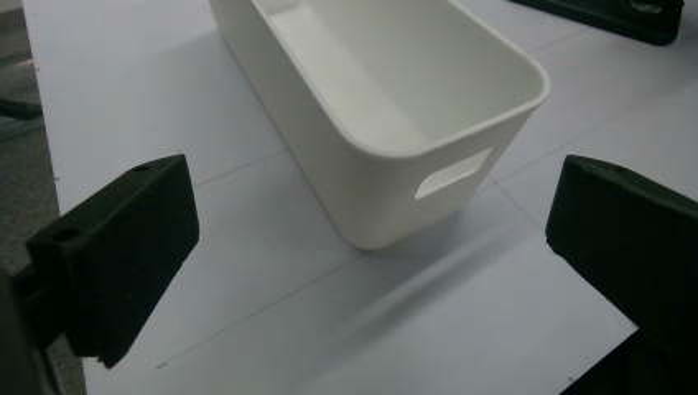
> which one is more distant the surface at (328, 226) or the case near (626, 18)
the case near (626, 18)
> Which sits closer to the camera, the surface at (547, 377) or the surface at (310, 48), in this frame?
the surface at (547, 377)
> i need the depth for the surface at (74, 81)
27.7 cm
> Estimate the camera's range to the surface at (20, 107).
111.1 cm
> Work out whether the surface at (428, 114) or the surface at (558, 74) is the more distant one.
the surface at (558, 74)
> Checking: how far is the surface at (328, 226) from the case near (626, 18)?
35.0 cm
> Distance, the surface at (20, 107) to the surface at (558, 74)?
146.4 cm
